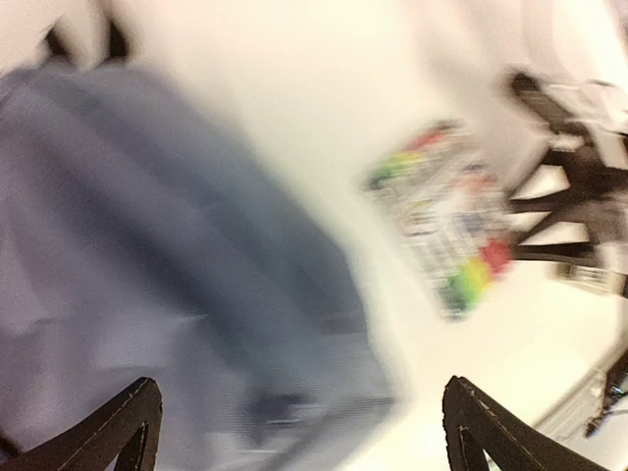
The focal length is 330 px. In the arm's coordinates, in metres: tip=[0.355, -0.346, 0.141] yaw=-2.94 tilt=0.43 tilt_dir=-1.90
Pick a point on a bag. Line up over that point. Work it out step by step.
Bag: at (148, 246)
Spot straight below the gripper: (262, 288)
Error right in the image ≈ -0.079 m
Error up in the image ≈ 0.032 m
Image right, in the arm's axes = (cos(yaw), sin(yaw)) = (cos(-2.94), sin(-2.94)) = (-0.980, -0.200)
Image up, in the arm's axes = (-sin(yaw), cos(yaw)) = (0.200, -0.980)
Move = error right × image right + error up × image up = -0.079 × (-0.980, -0.200) + 0.032 × (0.200, -0.980) = (0.084, -0.016) m
Target = tip + move = (0.355, -0.346) + (0.084, -0.016) = (0.439, -0.362) m
Distance to move = √(0.084² + (-0.016)²) = 0.086 m
Lined up already (within 0.02 m)? 0.086 ≥ 0.02, so no
